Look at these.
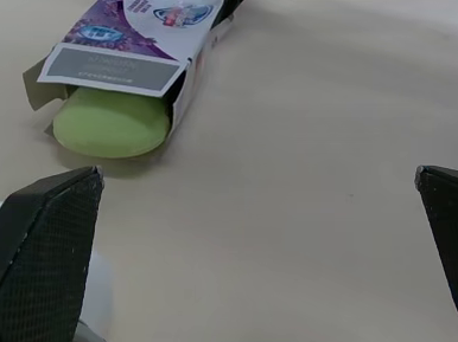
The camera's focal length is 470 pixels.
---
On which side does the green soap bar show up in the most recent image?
left
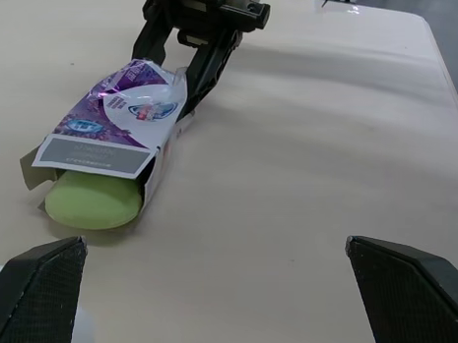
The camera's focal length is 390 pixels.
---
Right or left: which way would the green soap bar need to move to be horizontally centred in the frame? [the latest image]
right
